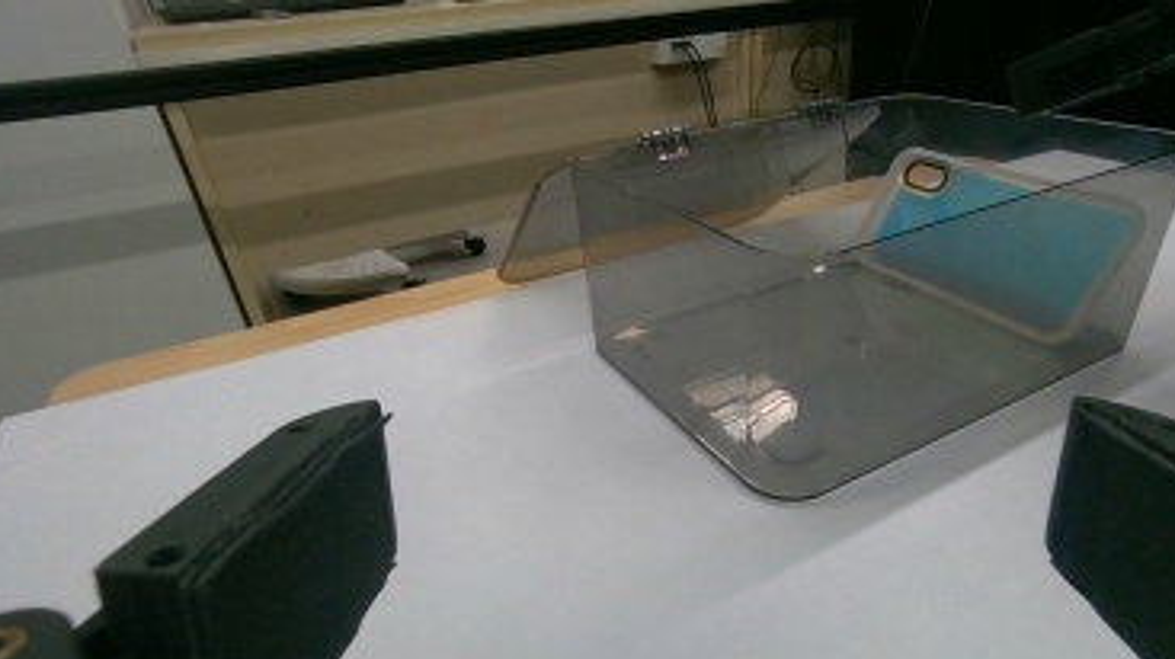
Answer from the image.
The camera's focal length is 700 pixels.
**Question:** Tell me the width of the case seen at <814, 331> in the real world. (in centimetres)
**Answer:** The case seen at <814, 331> is approximately 25.7 cm in width.

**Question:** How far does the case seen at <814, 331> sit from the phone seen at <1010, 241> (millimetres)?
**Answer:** The straight-line distance between the phone seen at <1010, 241> and the case seen at <814, 331> is 88 mm.

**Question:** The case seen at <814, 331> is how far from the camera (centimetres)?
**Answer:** The camera sees the case seen at <814, 331> at a depth of 21.8 cm.

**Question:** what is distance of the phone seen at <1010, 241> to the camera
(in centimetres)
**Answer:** The distance from the camera to the phone seen at <1010, 241> is 24.6 cm.

